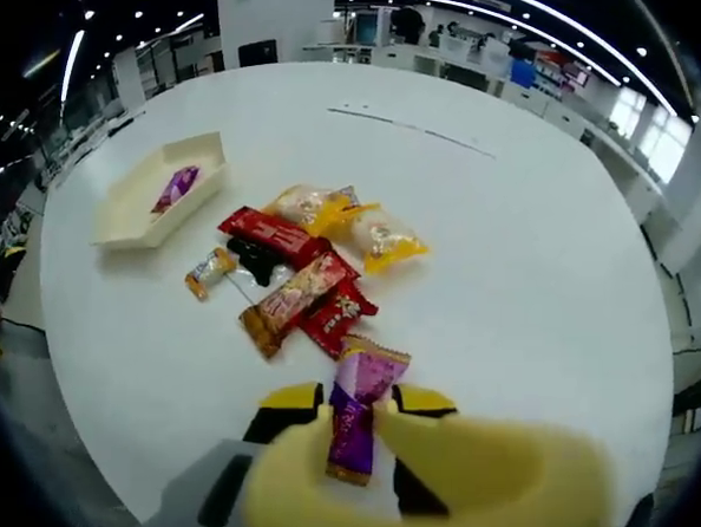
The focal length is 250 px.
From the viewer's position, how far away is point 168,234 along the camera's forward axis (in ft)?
0.644

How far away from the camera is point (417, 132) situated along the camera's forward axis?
332 millimetres

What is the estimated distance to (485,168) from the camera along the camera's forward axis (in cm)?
28.4

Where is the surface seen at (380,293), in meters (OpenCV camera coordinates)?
(0.021, 0.021, 0.172)

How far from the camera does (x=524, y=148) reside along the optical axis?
356 millimetres

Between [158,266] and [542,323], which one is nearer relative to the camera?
[542,323]

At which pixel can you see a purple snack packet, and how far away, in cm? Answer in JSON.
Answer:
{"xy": [359, 395], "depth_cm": 11.3}

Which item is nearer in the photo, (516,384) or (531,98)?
(516,384)

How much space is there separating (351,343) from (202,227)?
0.595 ft

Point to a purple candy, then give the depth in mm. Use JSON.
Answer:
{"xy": [176, 187], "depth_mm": 216}

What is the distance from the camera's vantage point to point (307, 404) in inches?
3.18

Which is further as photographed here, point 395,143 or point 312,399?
point 395,143

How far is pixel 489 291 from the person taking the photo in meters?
0.173

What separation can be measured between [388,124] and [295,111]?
0.172 meters

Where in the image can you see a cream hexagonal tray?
(125, 205)

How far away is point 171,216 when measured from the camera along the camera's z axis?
0.186m

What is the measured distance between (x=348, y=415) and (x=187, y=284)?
0.520 ft

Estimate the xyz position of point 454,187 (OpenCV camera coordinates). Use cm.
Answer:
(11.5, -8.5, 24.9)

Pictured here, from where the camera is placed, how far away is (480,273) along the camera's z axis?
0.183 meters

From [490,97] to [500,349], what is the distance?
85.2 cm

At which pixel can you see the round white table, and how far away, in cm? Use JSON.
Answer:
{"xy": [510, 259], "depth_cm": 19.2}
